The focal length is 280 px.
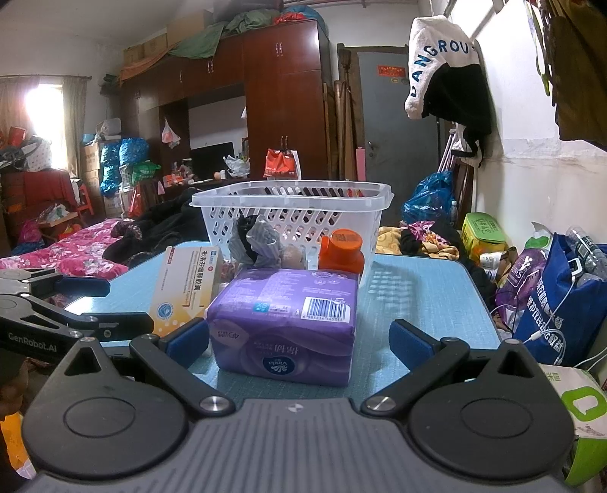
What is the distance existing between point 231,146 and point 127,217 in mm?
1405

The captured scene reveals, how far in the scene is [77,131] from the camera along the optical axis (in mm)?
2483

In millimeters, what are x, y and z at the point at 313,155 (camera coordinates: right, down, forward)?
(110, -893, 2463)

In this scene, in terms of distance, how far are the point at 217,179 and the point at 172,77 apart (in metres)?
1.379

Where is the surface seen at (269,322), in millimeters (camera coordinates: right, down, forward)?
(-24, 52, 207)

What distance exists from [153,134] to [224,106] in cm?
90.8

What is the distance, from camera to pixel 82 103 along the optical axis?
2.434 m

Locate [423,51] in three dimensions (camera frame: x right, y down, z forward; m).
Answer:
(0.575, -0.949, 0.982)

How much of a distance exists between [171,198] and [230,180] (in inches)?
31.06

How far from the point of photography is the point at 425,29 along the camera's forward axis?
959 mm

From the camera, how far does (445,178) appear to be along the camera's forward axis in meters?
1.610

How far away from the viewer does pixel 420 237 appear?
49.98 inches

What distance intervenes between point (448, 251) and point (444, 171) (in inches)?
31.11

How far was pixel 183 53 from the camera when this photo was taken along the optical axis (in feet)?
7.623

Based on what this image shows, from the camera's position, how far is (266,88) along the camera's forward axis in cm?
233.6

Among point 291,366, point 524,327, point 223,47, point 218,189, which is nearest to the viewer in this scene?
point 291,366

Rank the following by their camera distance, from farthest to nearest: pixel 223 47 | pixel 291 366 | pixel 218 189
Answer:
pixel 223 47
pixel 218 189
pixel 291 366

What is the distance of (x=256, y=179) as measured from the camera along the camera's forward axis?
8.775 ft

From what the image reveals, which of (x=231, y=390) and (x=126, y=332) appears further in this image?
(x=231, y=390)

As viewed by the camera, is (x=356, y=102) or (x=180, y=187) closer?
(x=356, y=102)

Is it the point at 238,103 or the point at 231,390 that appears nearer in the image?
the point at 231,390

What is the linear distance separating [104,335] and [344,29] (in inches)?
134.66

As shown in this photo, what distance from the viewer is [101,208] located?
281.1 cm
